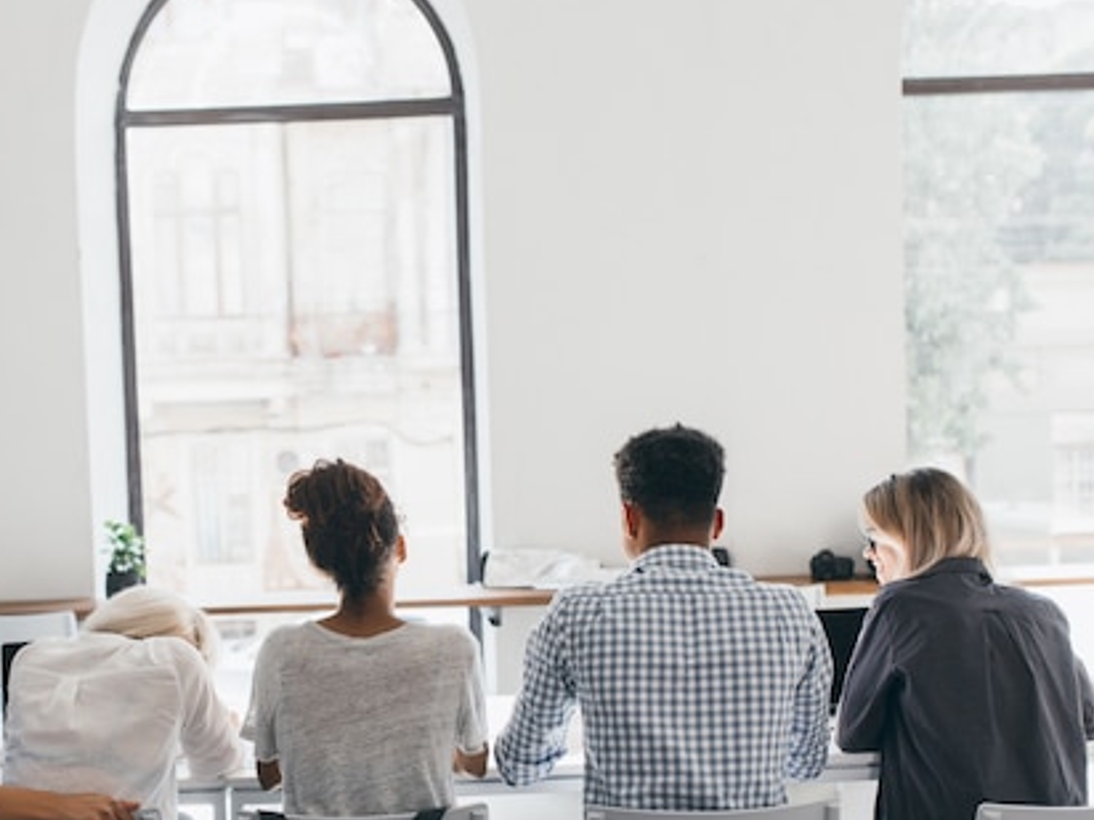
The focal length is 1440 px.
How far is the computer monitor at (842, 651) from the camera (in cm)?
271.9
